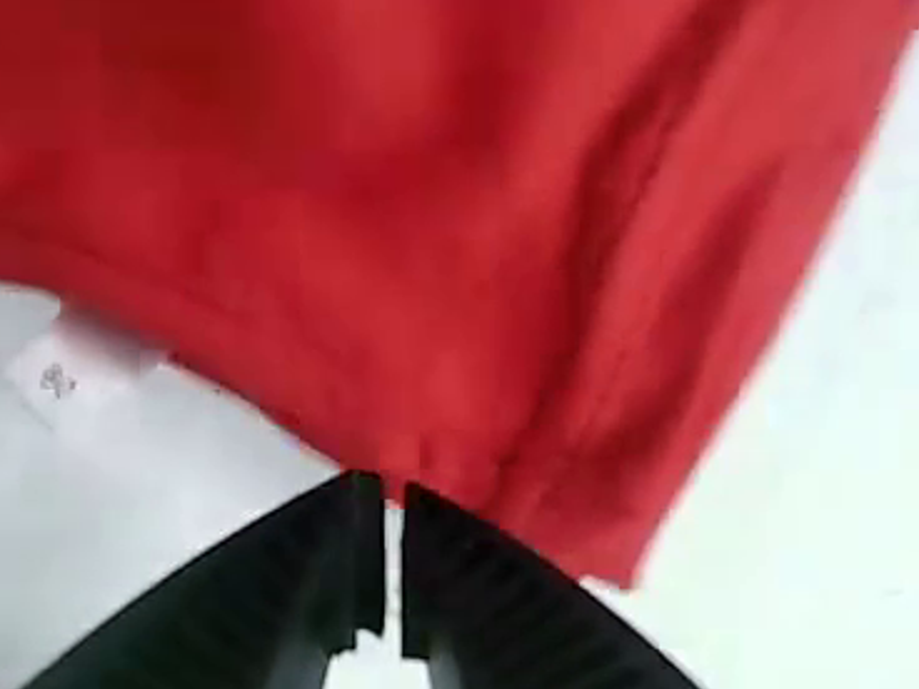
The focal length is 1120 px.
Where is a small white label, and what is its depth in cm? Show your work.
Pixel: (83, 360)
Opposite edges: (45, 330), (114, 398)
Size in the image = sqrt((114 - 45)^2 + (398 - 330)^2) = 97 px
Actual size ≈ 1.5 cm
Depth = focal length * actual size / size in the image = 1120 * 1.5 / 97 = 17.3 cm
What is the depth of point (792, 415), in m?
0.184
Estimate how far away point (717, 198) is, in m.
0.166
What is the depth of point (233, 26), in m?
0.156
